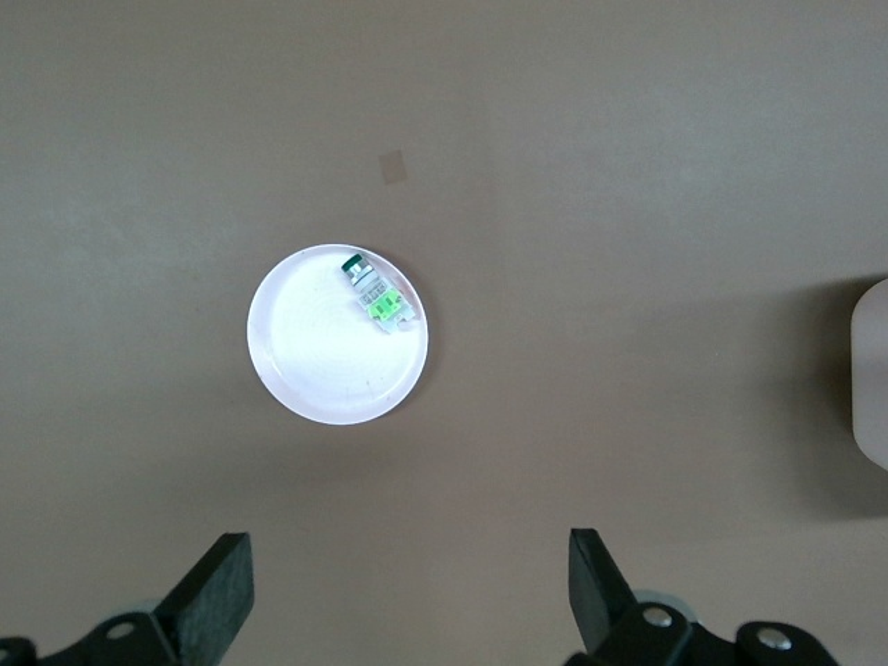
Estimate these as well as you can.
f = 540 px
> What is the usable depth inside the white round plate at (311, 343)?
0.6 inches
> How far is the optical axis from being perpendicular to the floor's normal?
82°
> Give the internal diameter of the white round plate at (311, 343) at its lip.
6.9 inches
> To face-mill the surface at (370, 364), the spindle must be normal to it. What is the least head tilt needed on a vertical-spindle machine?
1°
